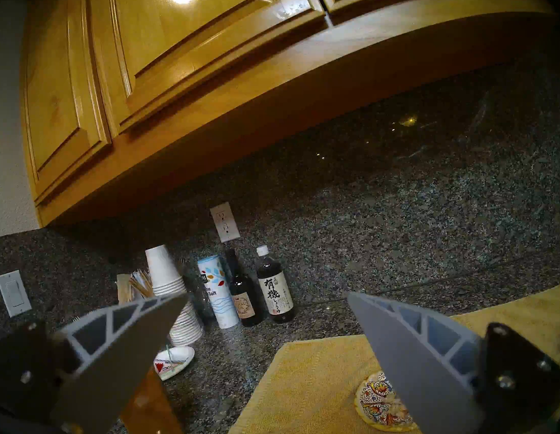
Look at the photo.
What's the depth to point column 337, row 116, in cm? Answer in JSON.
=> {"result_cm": 59.5}
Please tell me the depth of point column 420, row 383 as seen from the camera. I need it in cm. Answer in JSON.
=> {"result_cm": 6.4}
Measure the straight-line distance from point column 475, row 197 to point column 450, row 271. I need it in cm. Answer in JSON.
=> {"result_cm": 18.1}
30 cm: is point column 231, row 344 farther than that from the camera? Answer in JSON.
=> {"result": true}
